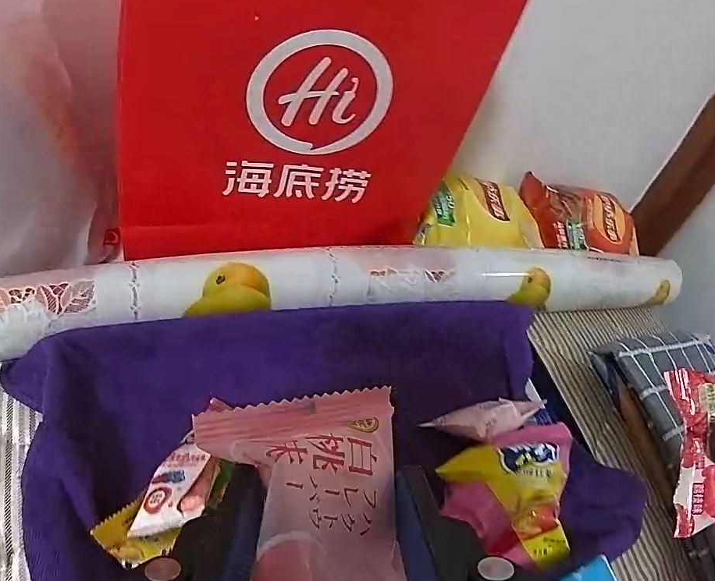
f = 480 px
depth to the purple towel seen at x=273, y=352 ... 29.7 cm.
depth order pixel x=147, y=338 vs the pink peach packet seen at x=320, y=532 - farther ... Pixel x=147, y=338.
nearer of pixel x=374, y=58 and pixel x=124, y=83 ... Pixel x=124, y=83.
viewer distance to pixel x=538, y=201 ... 51.6 cm.
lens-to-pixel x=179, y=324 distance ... 26.7 cm.
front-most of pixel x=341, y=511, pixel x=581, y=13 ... Pixel x=341, y=511.
